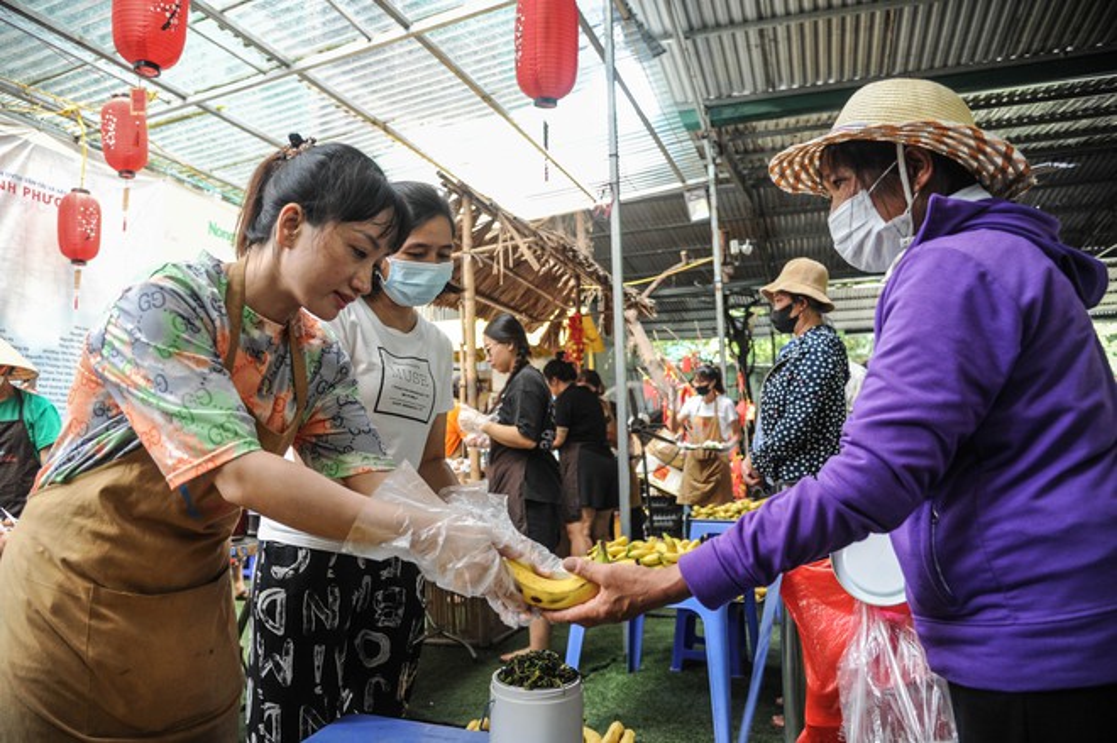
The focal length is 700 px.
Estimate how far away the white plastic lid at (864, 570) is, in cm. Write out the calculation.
Edge pixels: (870, 534), (896, 606)
Physical size ≈ 22.2 cm
Size in the image = √((896 − 870)² + (606 − 534)²) = 77 px
Depth = focal length × physical size / size in the image = 700 × 22.2 / 77 = 201.8 cm
